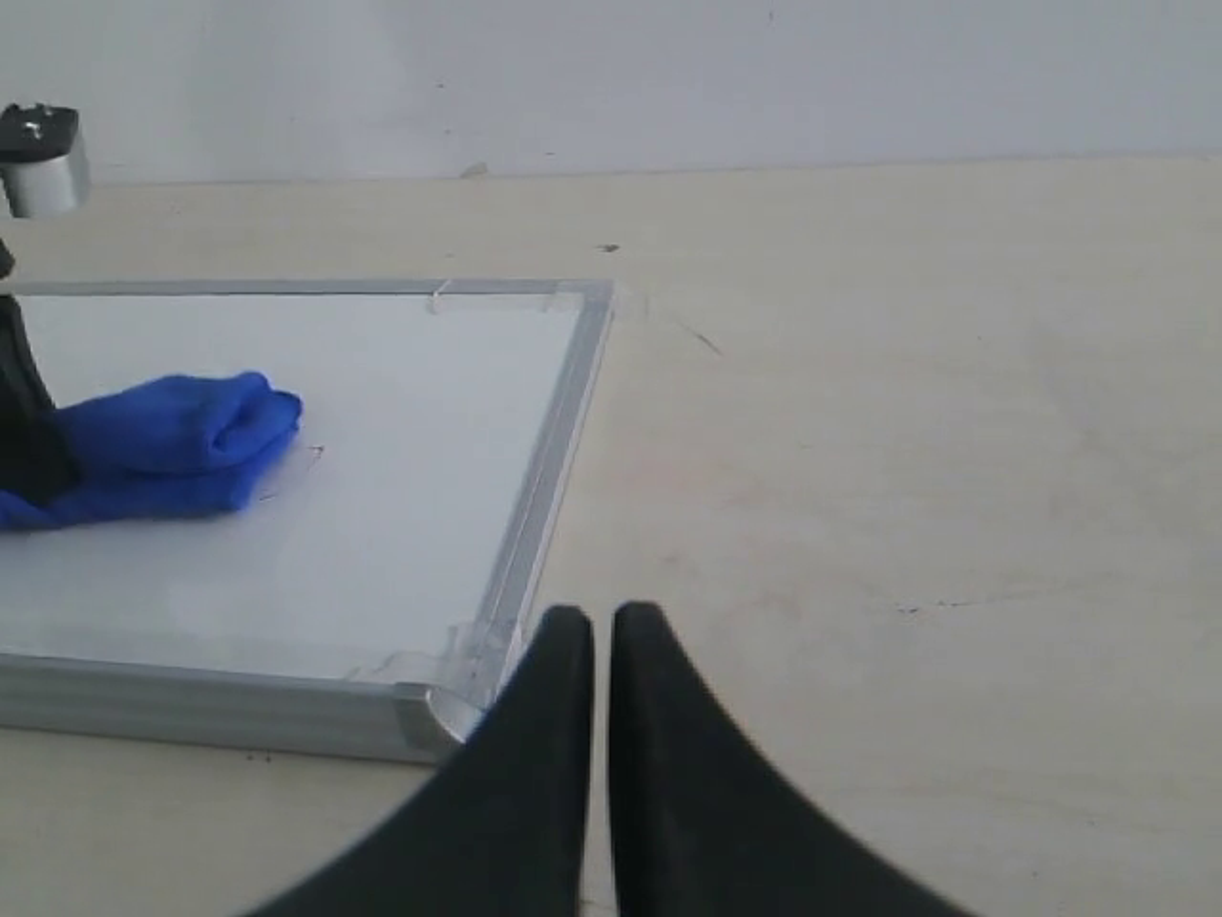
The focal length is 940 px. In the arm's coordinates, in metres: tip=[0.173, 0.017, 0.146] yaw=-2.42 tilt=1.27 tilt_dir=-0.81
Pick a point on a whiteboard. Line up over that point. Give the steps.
Whiteboard: pixel (422, 497)
Going straight down, the gripper lands: below the picture
Gap right in the picture: about -0.089 m
Gap up in the picture: about 0.208 m
Picture right, in the arm's axes = (cos(yaw), sin(yaw)) = (cos(-2.42), sin(-2.42)) = (-0.751, -0.661)
Picture up, in the arm's axes = (-sin(yaw), cos(yaw)) = (0.661, -0.751)
Move = gap right * picture right + gap up * picture up = -0.089 * (-0.751, -0.661) + 0.208 * (0.661, -0.751) = (0.204, -0.097) m
Goal = tip + move = (0.173, 0.017) + (0.204, -0.097) = (0.377, -0.080) m
Distance to move = sqrt(0.204^2 + (-0.097)^2) = 0.226 m
Lined up already (within 0.02 m)? 0.226 >= 0.02, so no
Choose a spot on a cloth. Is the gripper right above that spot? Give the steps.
Cloth: pixel (163, 446)
Going straight down, the gripper lands: below the picture
Gap right in the picture: about -0.185 m
Gap up in the picture: about 0.213 m
Picture right, in the arm's axes = (cos(yaw), sin(yaw)) = (cos(-2.42), sin(-2.42)) = (-0.751, -0.661)
Picture up, in the arm's axes = (-sin(yaw), cos(yaw)) = (0.661, -0.751)
Move = gap right * picture right + gap up * picture up = -0.185 * (-0.751, -0.661) + 0.213 * (0.661, -0.751) = (0.280, -0.038) m
Goal = tip + move = (0.173, 0.017) + (0.280, -0.038) = (0.453, -0.021) m
Distance to move = sqrt(0.280^2 + (-0.038)^2) = 0.283 m
Lined up (within 0.02 m)? 0.283 >= 0.02, so no
